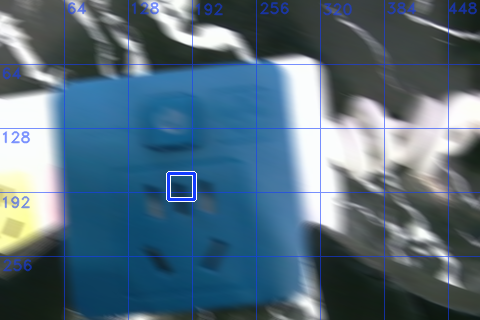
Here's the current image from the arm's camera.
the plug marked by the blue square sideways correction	left: 0.3 cm
